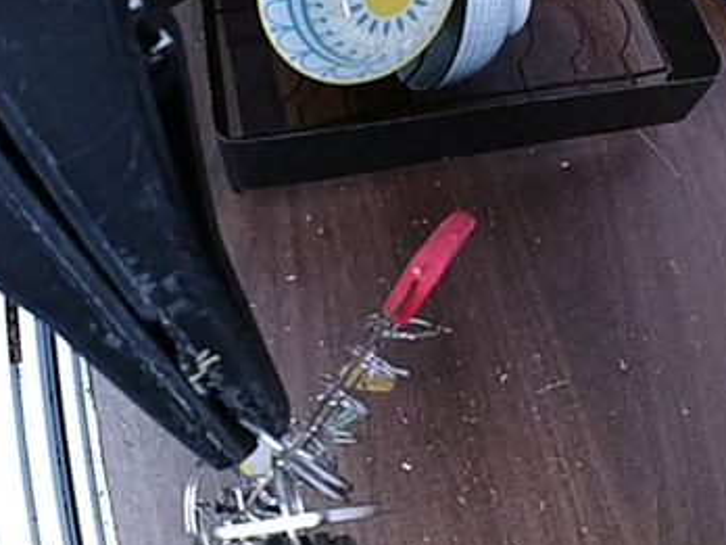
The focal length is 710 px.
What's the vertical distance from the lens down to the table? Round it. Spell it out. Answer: thirty-seven centimetres
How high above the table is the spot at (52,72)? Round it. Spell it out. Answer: thirty centimetres
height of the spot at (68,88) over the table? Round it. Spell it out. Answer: thirty centimetres
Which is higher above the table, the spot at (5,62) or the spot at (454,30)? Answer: the spot at (5,62)
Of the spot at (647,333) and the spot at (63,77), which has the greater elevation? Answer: the spot at (63,77)
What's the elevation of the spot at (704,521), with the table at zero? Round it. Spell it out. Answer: zero centimetres
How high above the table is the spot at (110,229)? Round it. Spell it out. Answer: twenty-nine centimetres
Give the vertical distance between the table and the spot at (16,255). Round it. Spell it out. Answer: twenty-nine centimetres
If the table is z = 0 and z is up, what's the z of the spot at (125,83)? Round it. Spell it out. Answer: thirty centimetres
